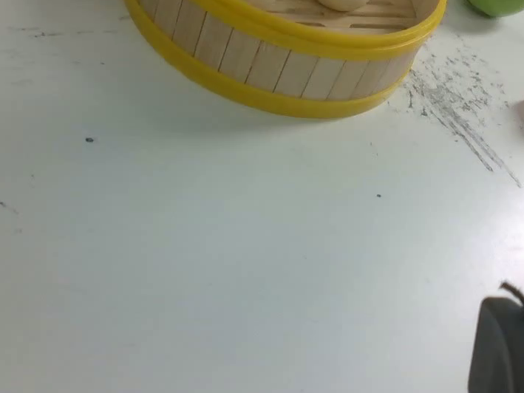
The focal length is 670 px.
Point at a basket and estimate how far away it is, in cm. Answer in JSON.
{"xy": [302, 60], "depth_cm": 40.7}
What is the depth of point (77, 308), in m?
0.32
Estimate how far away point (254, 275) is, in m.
0.36
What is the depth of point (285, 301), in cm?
35.4
